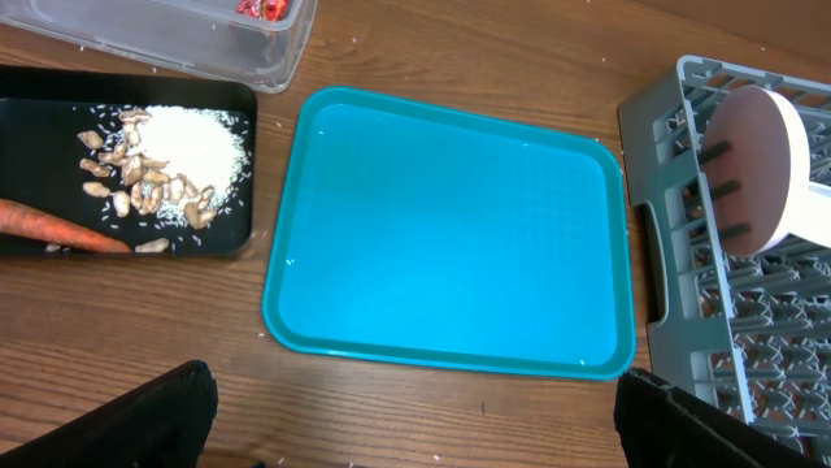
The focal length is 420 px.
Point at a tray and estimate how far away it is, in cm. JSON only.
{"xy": [448, 265], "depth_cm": 47.4}
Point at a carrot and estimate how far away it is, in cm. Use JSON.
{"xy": [24, 221], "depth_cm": 36.8}
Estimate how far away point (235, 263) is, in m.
0.422
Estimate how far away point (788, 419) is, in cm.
50.6
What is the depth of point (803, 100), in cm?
59.2
